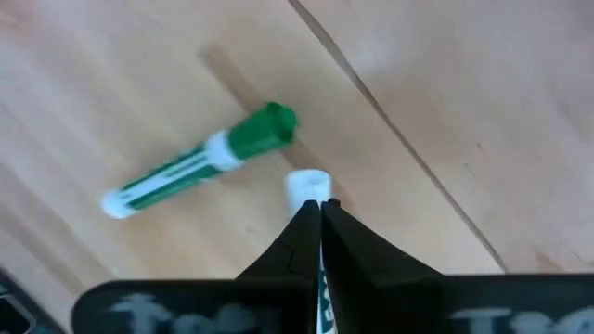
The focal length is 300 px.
Q: From the camera, how far is the white-bodied marker at 306,186?
[A] 5.1 inches [B] 1.4 inches [C] 9.8 inches [D] 2.6 inches
A: [A] 5.1 inches
Q: What depth would a depth sensor at the camera report for the green-capped marker at 200,162?
[A] 5.2 inches [B] 1.2 inches [C] 2.5 inches
A: [A] 5.2 inches
Q: Please compare pixel 452,139 and pixel 46,232 and say which is nearer to the camera.
[A] pixel 452,139 [B] pixel 46,232
A: [A] pixel 452,139
Q: Please report the distance between the lens and pixel 210,68.
[A] 5.2 inches [B] 2.8 inches
A: [A] 5.2 inches
Q: camera to pixel 554,231 distance pls
[A] 2.0 inches [B] 4.3 inches [C] 0.9 inches
A: [B] 4.3 inches
Q: Please determine whether pixel 570,63 is closer to the camera than pixel 508,199.
[A] No [B] Yes
A: [B] Yes
Q: The white-bodied marker at 306,186 is how far from the green-capped marker at 200,162?
[A] 3.8 inches [B] 1.8 inches [C] 0.9 inches [D] 0.4 inches
A: [B] 1.8 inches
Q: how far away is pixel 46,232 from pixel 554,231
[A] 20.0 inches [B] 12.4 inches [C] 32.1 inches
A: [B] 12.4 inches
